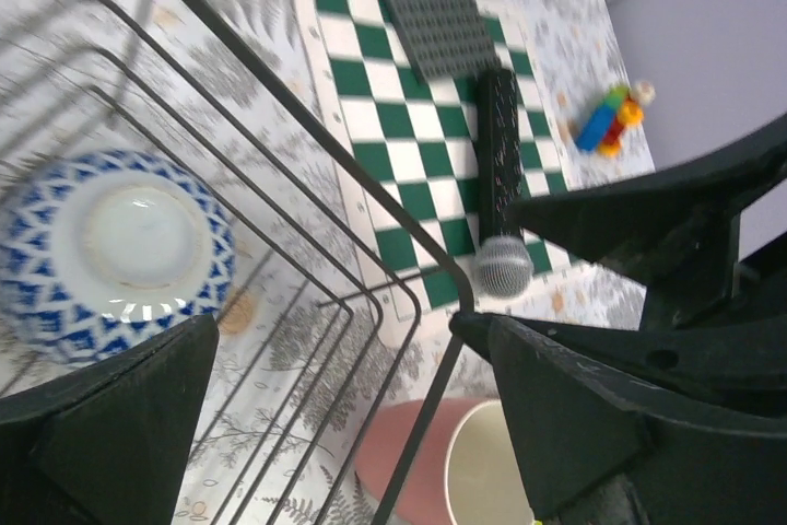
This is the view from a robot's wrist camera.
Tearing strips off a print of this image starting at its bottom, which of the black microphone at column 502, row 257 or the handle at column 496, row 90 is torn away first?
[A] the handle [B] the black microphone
[B]
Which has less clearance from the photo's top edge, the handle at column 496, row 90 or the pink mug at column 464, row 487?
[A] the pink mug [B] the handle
[B]
